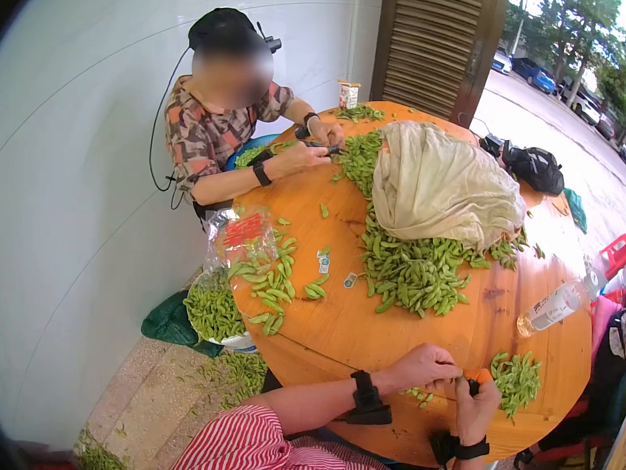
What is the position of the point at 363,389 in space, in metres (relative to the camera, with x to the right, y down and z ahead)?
(0.067, 0.215, 0.298)

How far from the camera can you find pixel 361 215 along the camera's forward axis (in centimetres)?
56.5

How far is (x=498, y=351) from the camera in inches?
14.53

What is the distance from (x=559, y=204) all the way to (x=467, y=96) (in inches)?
49.02

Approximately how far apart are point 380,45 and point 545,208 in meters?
1.847

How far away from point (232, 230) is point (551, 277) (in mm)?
829

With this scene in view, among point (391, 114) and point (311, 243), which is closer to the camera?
point (311, 243)

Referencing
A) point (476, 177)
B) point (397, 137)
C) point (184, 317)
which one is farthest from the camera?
point (184, 317)

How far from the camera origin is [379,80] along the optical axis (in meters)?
1.892

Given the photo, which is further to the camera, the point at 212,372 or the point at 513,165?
the point at 212,372

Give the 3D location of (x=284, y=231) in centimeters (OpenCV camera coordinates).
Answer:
(-6.1, -0.8, 54.1)

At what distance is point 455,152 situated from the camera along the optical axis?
1.561 ft

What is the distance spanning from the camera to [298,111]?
79.2cm

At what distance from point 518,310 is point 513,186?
1.033 feet

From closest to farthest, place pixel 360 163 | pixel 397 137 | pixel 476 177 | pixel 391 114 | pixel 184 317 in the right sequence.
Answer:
1. pixel 476 177
2. pixel 397 137
3. pixel 360 163
4. pixel 391 114
5. pixel 184 317

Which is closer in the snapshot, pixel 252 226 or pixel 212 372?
pixel 252 226

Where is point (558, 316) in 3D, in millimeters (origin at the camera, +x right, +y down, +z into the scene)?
(451, 155, 279)

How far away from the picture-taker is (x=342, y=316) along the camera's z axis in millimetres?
435

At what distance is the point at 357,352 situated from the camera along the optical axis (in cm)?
39.7

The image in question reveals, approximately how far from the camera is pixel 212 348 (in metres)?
0.986

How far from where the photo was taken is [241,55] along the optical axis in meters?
0.525

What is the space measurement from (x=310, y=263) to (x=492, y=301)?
0.410m

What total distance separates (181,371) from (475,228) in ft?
4.143
